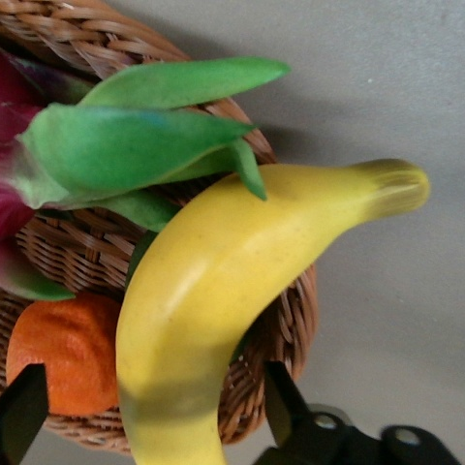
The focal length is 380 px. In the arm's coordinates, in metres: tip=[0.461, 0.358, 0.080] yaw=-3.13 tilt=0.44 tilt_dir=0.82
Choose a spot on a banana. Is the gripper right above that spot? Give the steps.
Banana: at (199, 292)
Spot straight below the gripper: (155, 370)
Offset right in the image ~ 0.025 m
Offset up in the image ~ 0.062 m
Image right, in the arm's axes = (cos(yaw), sin(yaw)) = (cos(-3.13), sin(-3.13)) = (-1.000, -0.012)
Image up, in the arm's axes = (-sin(yaw), cos(yaw)) = (0.012, -1.000)
Move = offset right * image right + offset up * image up = 0.025 * (-1.000, -0.012) + 0.062 * (0.012, -1.000) = (-0.024, -0.062) m
Target = tip + move = (0.461, 0.358) + (-0.024, -0.062) = (0.437, 0.296) m
Length of the move = sqrt((-0.024)**2 + (-0.062)**2) = 0.066 m
Lined up (within 0.02 m)? 0.066 >= 0.02, so no
